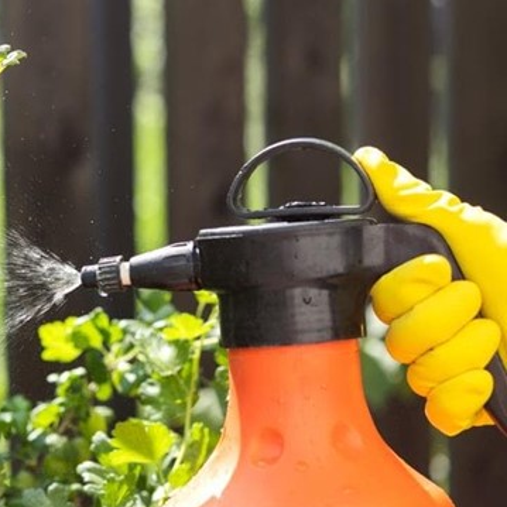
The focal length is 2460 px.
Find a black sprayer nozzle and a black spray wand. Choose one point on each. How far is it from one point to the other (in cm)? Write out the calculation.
Black sprayer nozzle: pixel (146, 271), depth ≈ 118.1 cm
Black spray wand: pixel (288, 266), depth ≈ 114.5 cm
Difference in the image plane ≈ 6.5 cm
Depth difference = 118.1 - 114.5 = 3.6 cm
Straight-line distance = √(difference in the image plane² + depth difference²) = √(6.5² + 3.6²) = 7.4 cm
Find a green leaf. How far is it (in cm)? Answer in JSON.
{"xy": [139, 442], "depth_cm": 131.6}
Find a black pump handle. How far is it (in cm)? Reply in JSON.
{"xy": [305, 205], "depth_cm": 117.5}
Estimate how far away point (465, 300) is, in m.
1.184
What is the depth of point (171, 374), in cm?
142.4
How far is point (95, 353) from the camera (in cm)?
151.9
